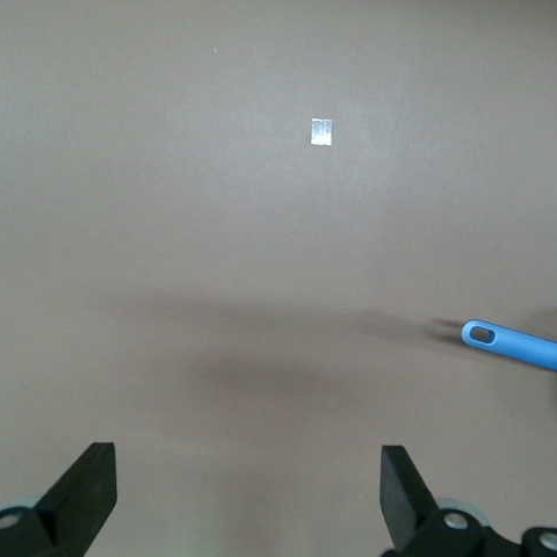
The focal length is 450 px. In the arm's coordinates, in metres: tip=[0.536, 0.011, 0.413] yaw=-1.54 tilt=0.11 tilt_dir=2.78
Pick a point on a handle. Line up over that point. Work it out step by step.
Handle: at (519, 344)
Where the gripper would land: (284, 270)
Error right in the image: about 0.257 m
Error up in the image: about -0.068 m
Image right, in the arm's axes = (cos(yaw), sin(yaw)) = (cos(-1.54), sin(-1.54)) = (0.031, -1.000)
Image up, in the arm's axes = (-sin(yaw), cos(yaw)) = (1.000, 0.031)
Move = error right * image right + error up * image up = 0.257 * (0.031, -1.000) + (-0.068) * (1.000, 0.031) = (-0.060, -0.259) m
New position = tip + move = (0.536, 0.011) + (-0.060, -0.259) = (0.476, -0.248) m
Distance to move = sqrt((-0.060)^2 + (-0.259)^2) = 0.266 m
Lined up already (within 0.02 m)? 0.266 >= 0.02, so no
